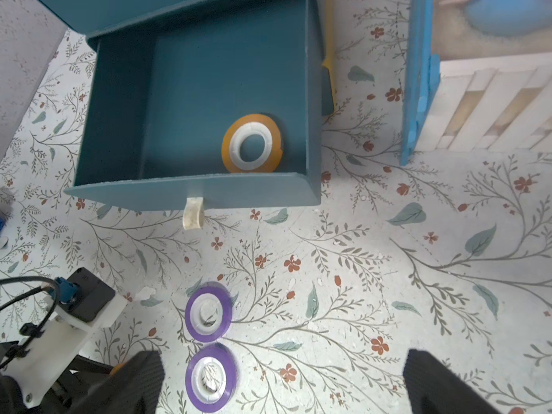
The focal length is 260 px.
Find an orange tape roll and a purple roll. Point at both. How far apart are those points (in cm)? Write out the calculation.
Orange tape roll: pixel (255, 124), depth ≈ 23.0 cm
Purple roll: pixel (208, 400), depth ≈ 26.8 cm
Difference across the image ≈ 25.4 cm
Depth difference = 26.8 - 23.0 = 3.8 cm
Total distance = sqrt(difference across the image^2 + depth difference^2) = sqrt(25.4^2 + 3.8^2) = 25.7 cm
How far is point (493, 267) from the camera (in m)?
0.227
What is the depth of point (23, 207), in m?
0.426
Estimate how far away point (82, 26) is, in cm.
20.4
